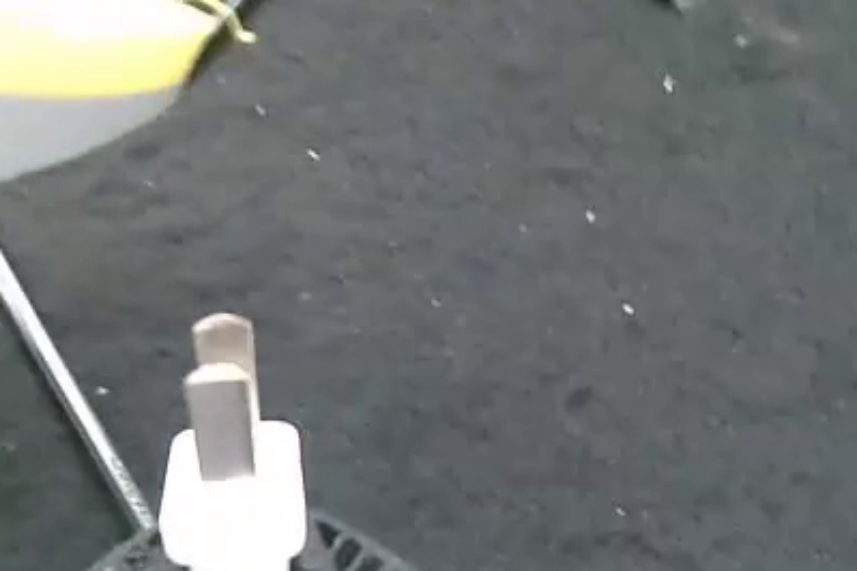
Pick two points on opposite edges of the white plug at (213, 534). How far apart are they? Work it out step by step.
True size ≈ 1.6 cm
Edges: (162, 534), (306, 534)
Apparent size = 306 − 162 = 144 px
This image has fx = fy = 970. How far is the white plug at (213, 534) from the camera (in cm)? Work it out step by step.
Distance = focal length × true size / apparent size = 970 × 1.6 / 144 = 10.8 cm
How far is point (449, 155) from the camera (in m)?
0.21
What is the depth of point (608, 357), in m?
0.21
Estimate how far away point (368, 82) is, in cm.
21.4
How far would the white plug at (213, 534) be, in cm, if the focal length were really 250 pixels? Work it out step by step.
Distance = focal length × true size / apparent size = 250 × 1.6 / 144 = 2.8 cm
